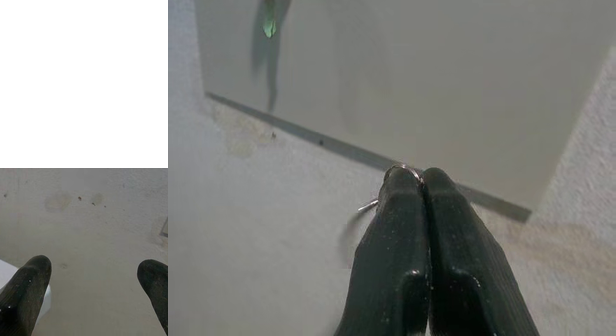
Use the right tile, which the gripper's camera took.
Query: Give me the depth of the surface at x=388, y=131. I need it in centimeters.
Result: Around 20.2cm.
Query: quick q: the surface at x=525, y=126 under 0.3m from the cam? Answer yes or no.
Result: yes
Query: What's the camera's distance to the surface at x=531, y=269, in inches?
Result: The depth is 7.4in.
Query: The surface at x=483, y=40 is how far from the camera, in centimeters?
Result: About 15.6cm.
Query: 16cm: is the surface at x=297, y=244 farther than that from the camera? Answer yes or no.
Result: yes
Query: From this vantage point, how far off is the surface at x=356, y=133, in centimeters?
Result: It's roughly 21.5cm from the lens.
